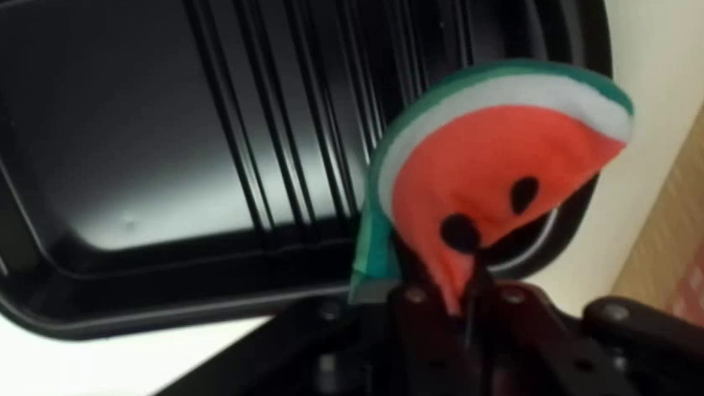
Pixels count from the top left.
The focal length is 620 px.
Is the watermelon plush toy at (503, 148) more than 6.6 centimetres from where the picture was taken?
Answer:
yes
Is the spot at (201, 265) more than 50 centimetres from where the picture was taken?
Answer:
no
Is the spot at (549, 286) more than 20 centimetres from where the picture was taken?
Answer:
yes
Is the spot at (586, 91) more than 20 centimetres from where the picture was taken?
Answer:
no
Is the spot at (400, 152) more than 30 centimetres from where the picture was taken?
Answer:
no
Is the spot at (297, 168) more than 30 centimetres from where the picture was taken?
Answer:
no
